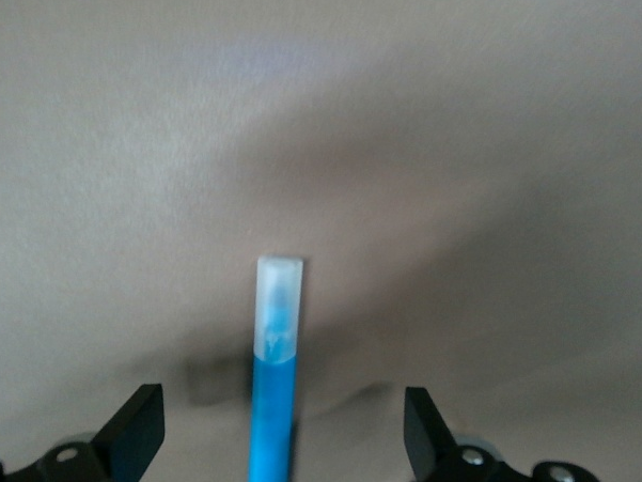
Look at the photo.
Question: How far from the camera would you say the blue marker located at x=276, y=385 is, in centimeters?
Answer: 15.0

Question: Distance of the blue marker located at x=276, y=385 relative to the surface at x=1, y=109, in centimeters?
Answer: 13.4

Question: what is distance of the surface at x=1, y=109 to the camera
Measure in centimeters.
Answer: 13.8

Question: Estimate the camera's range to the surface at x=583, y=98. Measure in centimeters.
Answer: 13.6

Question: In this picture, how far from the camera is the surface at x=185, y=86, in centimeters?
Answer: 13.6

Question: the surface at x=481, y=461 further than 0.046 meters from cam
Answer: Yes

